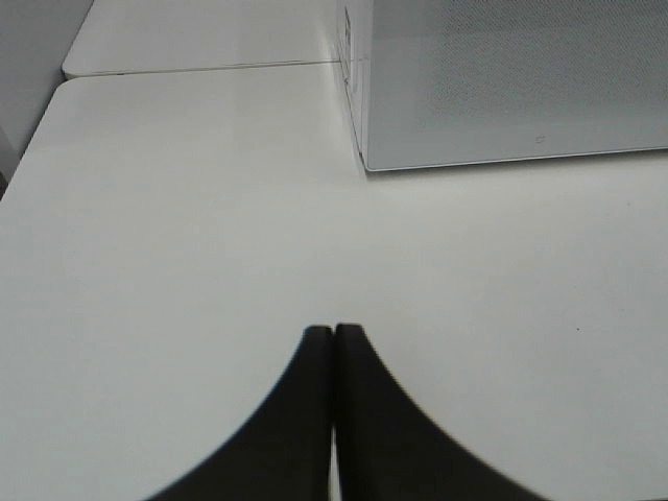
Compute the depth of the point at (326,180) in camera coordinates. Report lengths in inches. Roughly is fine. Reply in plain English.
That's 21 inches.
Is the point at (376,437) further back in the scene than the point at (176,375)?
no
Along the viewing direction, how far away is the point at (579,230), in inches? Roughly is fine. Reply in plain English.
The camera is 19 inches from the point at (579,230).
